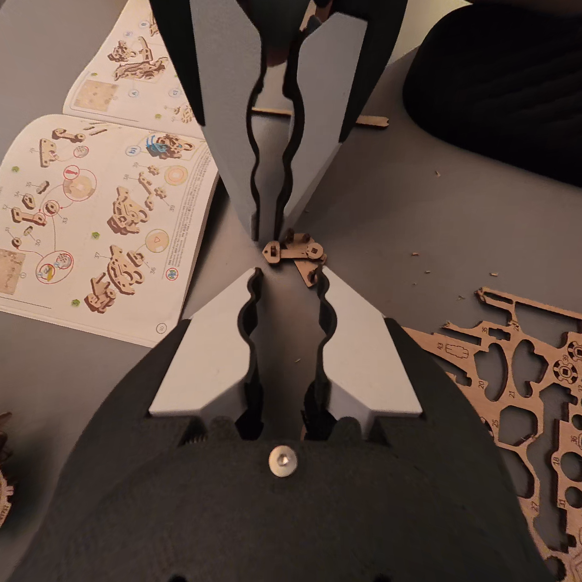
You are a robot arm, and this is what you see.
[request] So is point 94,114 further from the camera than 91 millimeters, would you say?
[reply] Yes.
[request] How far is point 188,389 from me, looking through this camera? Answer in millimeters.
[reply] 68 millimeters.
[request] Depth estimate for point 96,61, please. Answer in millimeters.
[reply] 201 millimeters.
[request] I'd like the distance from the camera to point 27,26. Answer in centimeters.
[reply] 21.5 centimeters.
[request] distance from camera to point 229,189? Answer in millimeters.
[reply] 129 millimeters.
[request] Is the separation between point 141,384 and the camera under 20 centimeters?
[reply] Yes.
